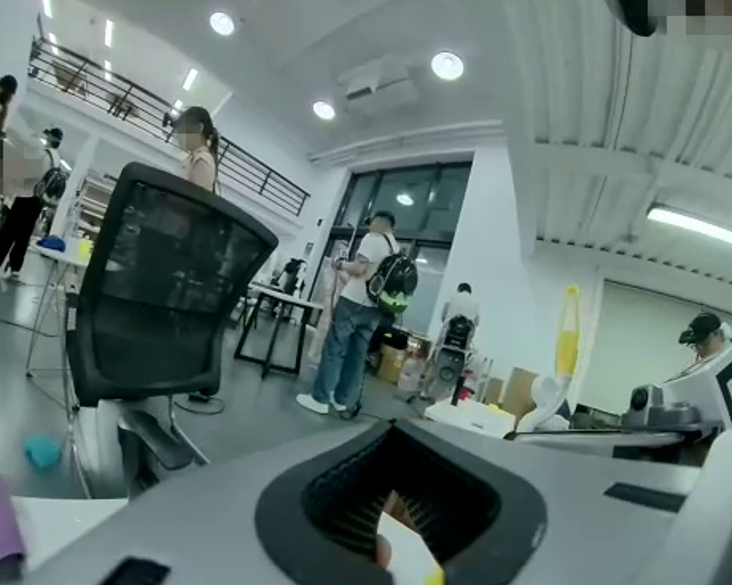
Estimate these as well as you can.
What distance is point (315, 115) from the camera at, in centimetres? About 516.6 cm from the camera.
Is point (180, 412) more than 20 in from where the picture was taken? Yes
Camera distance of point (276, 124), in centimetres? It's about 534.6 cm away.
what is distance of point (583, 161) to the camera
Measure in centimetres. 140.0 cm or so.
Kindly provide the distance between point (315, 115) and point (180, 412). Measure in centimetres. They're about 645.5 cm apart.
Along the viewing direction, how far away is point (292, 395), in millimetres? 1817 mm or so.
